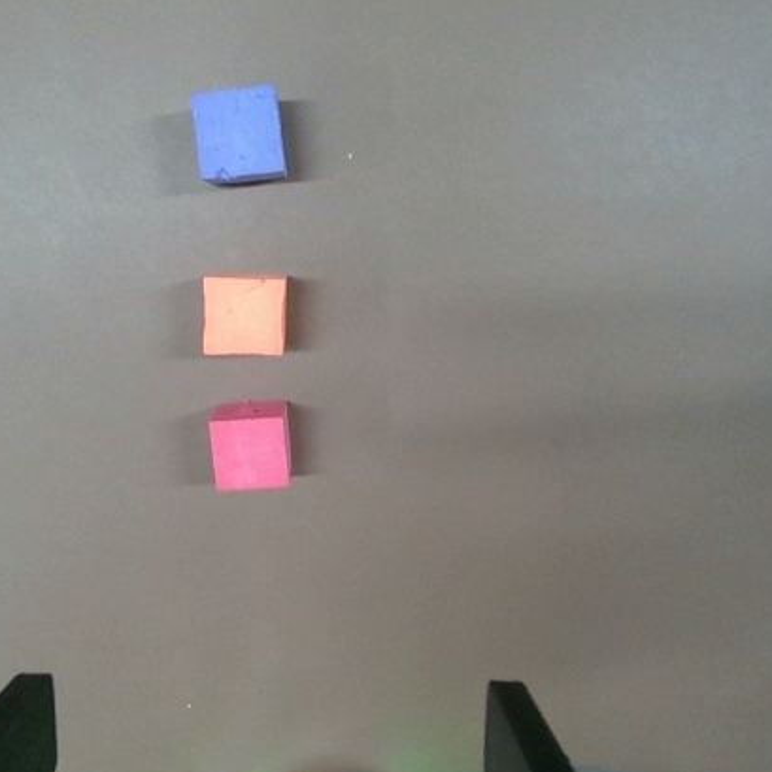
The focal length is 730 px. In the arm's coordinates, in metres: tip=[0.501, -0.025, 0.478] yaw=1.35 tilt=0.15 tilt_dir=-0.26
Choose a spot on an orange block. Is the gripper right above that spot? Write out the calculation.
Orange block: at (246, 306)
Where the gripper would land: (308, 387)
Error right in the image ~ -0.045 m
Error up in the image ~ 0.073 m
Image right, in the arm's axes = (cos(yaw), sin(yaw)) = (cos(1.35), sin(1.35)) = (0.219, 0.976)
Image up, in the arm's axes = (-sin(yaw), cos(yaw)) = (-0.976, 0.219)
Move = error right * image right + error up * image up = -0.045 * (0.219, 0.976) + 0.073 * (-0.976, 0.219) = (-0.081, -0.028) m
Goal = tip + move = (0.501, -0.025) + (-0.081, -0.028) = (0.420, -0.053) m
Length of the move = sqrt((-0.081)**2 + (-0.028)**2) = 0.086 m
Lined up (within 0.02 m)? 0.086 >= 0.02, so no
